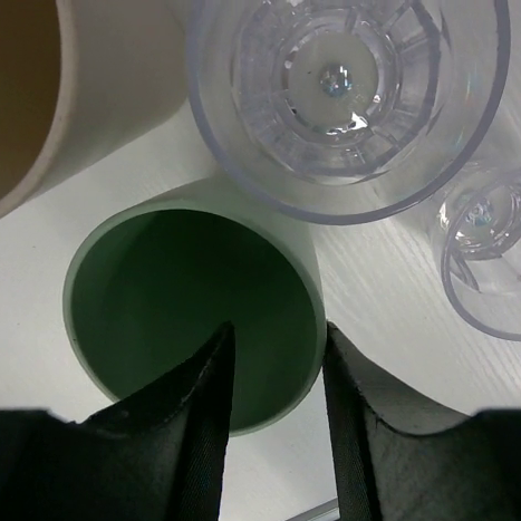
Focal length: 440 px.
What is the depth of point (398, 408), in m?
0.076
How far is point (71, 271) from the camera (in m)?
0.121
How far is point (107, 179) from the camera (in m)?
0.217
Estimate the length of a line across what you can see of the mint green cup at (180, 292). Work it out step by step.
True size ~ 7.3 cm
Edge pixels: (73, 260), (325, 335)
Apparent size = sqrt((325 - 73)**2 + (335 - 260)**2) = 263 px
